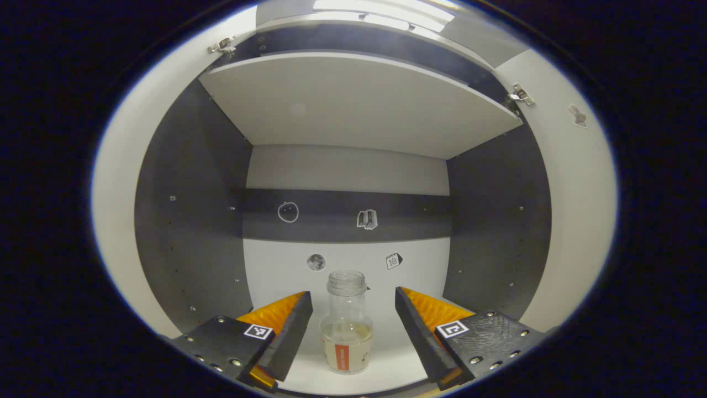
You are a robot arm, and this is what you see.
how far between the bottle at (346,326) and pixel (268,96)
I need it in inches. Roughly is fine.

Around 13 inches.

Of the bottle at (346,326) and pixel (293,210), which lies nearer to the camera?

The bottle at (346,326).

Estimate the camera's range to pixel (437,229). I need it in inches. Roughly is fine.

Around 16 inches.

Depth to pixel (287,180), please. I need it in inches. Roughly is fine.

Around 14 inches.

Pixel (315,101): more than 4.7 inches from the lens or not? Answer yes or no.

Yes.

